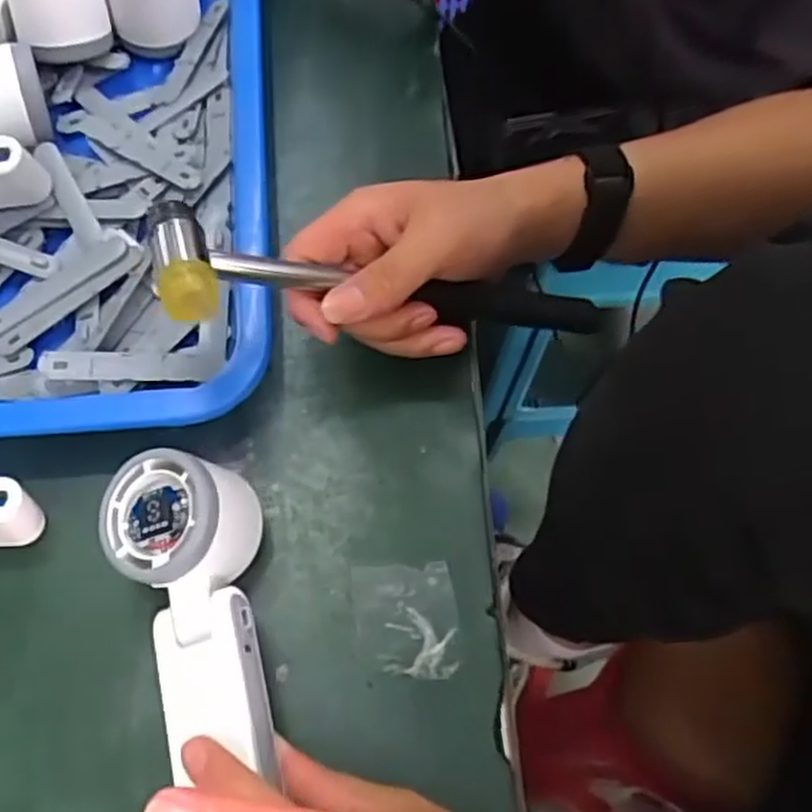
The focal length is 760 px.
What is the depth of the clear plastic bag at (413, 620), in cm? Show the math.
Endpoints: (428, 561), (428, 680)
True size ≈ 5.5 cm
Size in the image = 680 - 561 = 119 px
Depth = focal length × true size / size in the image = 760 × 5.5 / 119 = 35.1 cm
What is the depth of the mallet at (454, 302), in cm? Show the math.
Endpoints: (156, 296), (601, 308)
True size ≈ 21.7 cm
Size in the image = √((601 - 156)² + (308 - 296)²) = 445 px
Depth = focal length × true size / size in the image = 760 × 21.7 / 445 = 37.1 cm
